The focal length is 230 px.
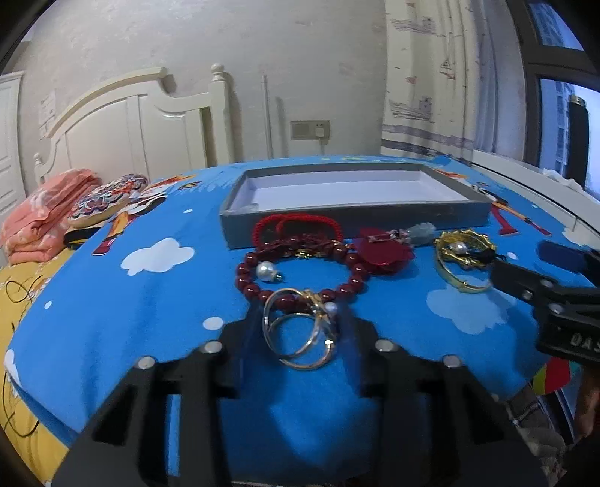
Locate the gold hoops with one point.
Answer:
[322, 318]

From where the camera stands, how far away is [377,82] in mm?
833

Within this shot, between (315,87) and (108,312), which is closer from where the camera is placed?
(108,312)

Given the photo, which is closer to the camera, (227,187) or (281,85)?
(227,187)

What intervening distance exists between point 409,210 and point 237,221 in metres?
0.151

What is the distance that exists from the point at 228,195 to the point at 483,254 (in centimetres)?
24.0

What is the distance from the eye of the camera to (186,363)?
2.53 inches

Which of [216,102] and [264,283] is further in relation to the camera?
[216,102]

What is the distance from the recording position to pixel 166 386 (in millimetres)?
61

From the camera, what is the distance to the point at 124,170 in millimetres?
894

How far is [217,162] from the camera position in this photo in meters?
0.933

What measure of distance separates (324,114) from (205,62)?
2.014 ft

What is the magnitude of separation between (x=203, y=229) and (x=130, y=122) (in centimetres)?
106.7

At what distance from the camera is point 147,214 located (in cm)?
30.3

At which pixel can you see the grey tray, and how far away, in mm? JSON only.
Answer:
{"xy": [356, 221], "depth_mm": 192}

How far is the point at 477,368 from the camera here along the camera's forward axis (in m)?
0.082

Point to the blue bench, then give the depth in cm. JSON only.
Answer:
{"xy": [150, 318], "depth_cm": 12.7}

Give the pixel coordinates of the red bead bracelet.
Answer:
(246, 279)

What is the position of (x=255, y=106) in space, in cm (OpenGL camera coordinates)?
(-19.2, 61.9, -87.1)

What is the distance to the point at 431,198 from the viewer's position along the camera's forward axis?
0.918 ft

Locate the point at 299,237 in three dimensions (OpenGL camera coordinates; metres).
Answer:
(0.000, 0.007, -0.179)
